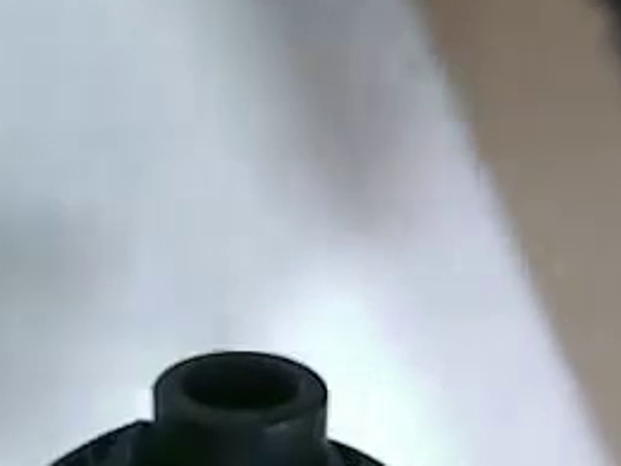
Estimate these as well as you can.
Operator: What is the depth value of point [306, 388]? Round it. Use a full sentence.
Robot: Point [306, 388] lies at roughly 13 cm from the camera.
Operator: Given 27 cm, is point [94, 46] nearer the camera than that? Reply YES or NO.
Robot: YES
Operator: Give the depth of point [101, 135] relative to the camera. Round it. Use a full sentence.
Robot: The distance from the camera to point [101, 135] is 15 cm.
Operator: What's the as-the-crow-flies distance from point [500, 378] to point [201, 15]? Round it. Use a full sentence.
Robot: The actual distance between point [500, 378] and point [201, 15] is close to 7 cm.
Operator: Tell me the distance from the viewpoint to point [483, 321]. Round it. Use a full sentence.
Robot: Point [483, 321] is at a depth of 17 cm.
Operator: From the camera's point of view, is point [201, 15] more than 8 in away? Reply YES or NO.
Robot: NO
